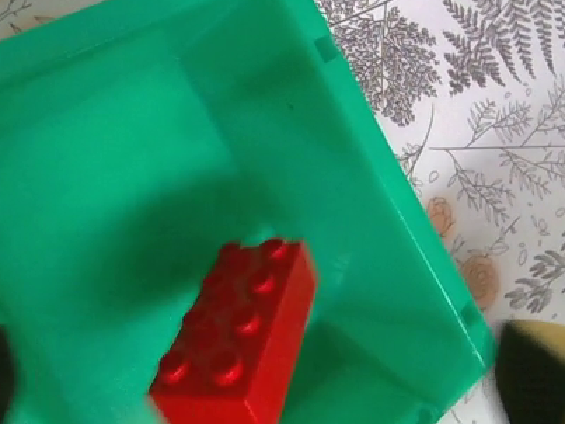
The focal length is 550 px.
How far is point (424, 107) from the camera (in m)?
0.266
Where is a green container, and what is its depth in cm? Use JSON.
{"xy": [51, 183], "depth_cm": 18.8}
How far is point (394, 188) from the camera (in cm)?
15.4
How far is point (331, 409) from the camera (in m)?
0.203
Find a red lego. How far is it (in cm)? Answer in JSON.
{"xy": [226, 371], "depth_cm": 13.8}
